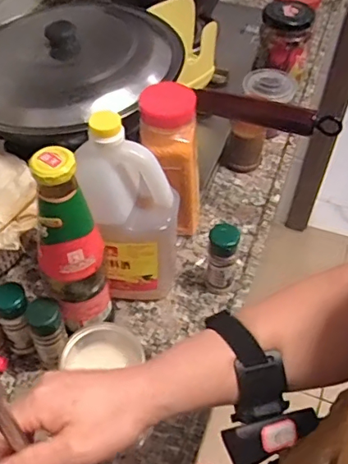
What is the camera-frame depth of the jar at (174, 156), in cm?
64.4
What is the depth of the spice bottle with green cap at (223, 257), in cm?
61.0
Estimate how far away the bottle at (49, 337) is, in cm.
54.4
